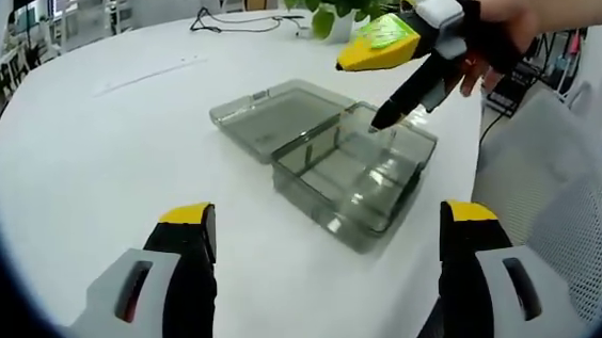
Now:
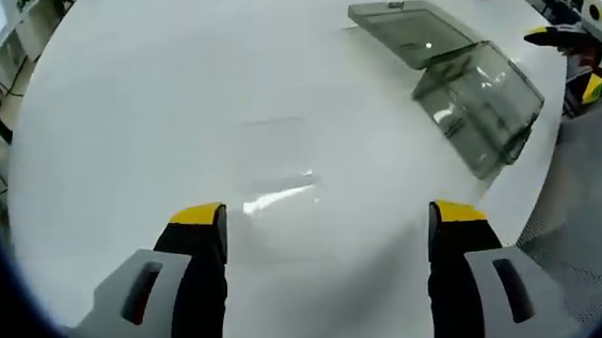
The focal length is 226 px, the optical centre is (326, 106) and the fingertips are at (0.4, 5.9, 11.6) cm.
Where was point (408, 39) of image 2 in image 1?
[263, 132]
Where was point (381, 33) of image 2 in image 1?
[233, 134]
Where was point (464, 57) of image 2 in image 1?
[332, 129]
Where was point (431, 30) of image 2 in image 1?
[300, 110]
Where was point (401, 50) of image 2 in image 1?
[254, 147]
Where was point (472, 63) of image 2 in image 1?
[345, 132]
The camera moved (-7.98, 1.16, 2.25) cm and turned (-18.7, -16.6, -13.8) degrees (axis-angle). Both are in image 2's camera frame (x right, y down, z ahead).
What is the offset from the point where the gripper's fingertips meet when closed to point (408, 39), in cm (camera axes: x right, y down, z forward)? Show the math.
Match in image 1: (263, 132)
Lens distortion: too large to triangulate
Depth: about 22.8 cm
Right of the camera: about 9.0 cm
Down from the camera: about -7.3 cm
Offset = (right, down, depth) - fingertips = (9.0, -7.3, 22.8) - (0.4, 5.9, 11.6) = (8.6, -13.2, 11.2) cm
Between the fingers? no
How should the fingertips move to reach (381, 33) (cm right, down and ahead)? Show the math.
Match in image 1: (233, 134)
Lens distortion: too large to triangulate
Depth: about 21.8 cm
Right of the camera: about 5.7 cm
Down from the camera: about -7.5 cm
Offset = (right, down, depth) - fingertips = (5.7, -7.5, 21.8) - (0.4, 5.9, 11.6) = (5.3, -13.4, 10.2) cm
Between the fingers? no
